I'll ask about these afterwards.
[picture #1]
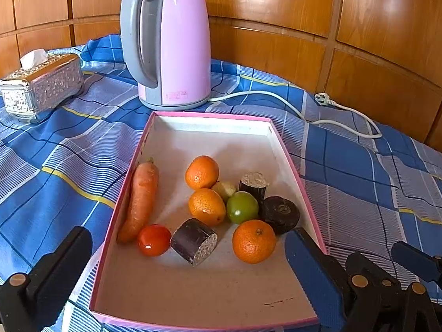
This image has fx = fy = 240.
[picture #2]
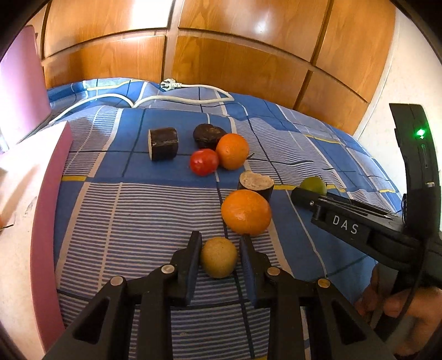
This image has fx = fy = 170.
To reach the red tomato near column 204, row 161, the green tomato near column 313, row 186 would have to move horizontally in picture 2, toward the left.
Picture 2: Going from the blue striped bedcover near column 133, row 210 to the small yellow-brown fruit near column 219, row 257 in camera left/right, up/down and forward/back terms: 6.8 centimeters to the right, 2.5 centimeters down and 2.4 centimeters back.
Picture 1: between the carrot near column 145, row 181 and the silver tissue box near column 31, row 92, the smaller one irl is the carrot.
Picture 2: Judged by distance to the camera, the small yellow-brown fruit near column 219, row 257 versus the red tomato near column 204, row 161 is closer.
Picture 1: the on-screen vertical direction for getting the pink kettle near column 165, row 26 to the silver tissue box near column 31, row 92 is down
